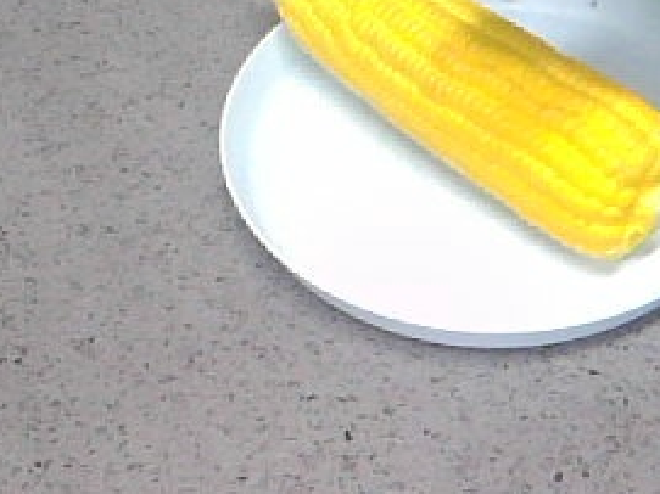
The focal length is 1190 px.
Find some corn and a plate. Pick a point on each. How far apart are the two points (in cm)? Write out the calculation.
Corn: pixel (532, 122), depth: about 36.1 cm
Plate: pixel (364, 217), depth: about 39.7 cm
Difference in the image plane: about 5.7 cm
Depth difference = 39.7 - 36.1 = 3.6 cm
Total distance = sqrt(difference in the image plane^2 + depth difference^2) = sqrt(5.7^2 + 3.6^2) = 6.7 cm
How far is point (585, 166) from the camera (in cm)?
35.2
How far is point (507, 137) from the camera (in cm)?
36.4
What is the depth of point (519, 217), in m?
0.394
